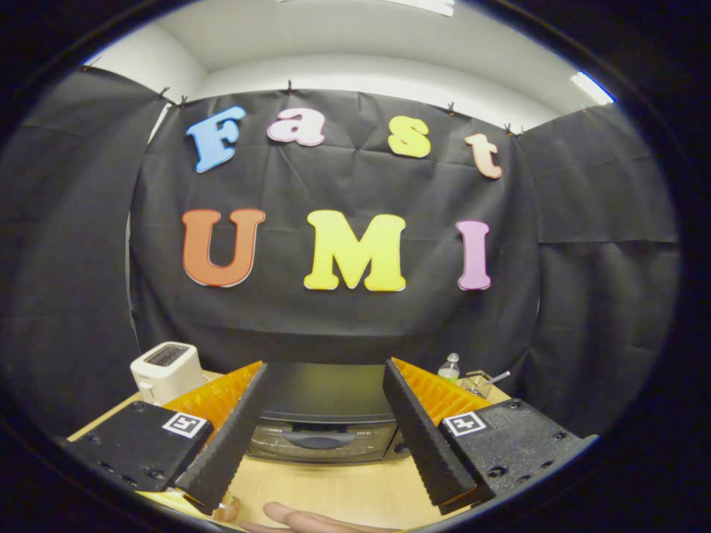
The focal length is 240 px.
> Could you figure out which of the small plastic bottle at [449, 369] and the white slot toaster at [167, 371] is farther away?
The small plastic bottle
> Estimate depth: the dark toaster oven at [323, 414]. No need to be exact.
0.30 metres
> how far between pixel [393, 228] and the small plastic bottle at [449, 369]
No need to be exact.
0.55 metres
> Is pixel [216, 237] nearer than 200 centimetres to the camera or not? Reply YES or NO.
YES
